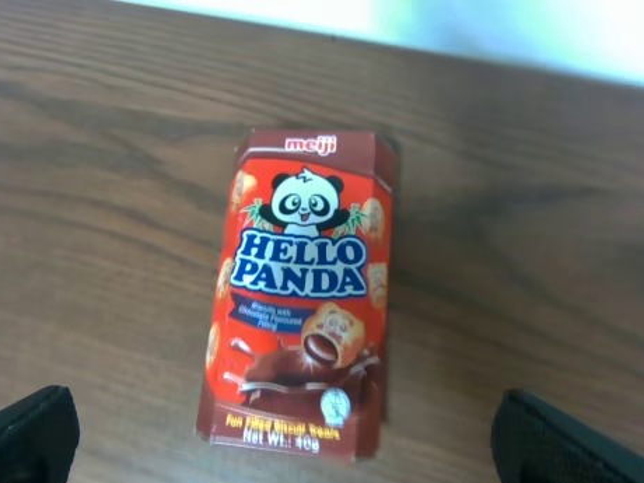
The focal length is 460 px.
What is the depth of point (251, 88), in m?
0.27
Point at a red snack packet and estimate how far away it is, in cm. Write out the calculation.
Location: (294, 384)
Edge pixels: (285, 450), (326, 132)
Apparent size = √((326 − 285)² + (450 − 132)²) = 321 px
Physical size ≈ 13.9 cm
Depth = focal length × physical size / apparent size = 460 × 13.9 / 321 = 19.9 cm
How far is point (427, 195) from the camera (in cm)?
24.3
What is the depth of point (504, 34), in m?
0.27
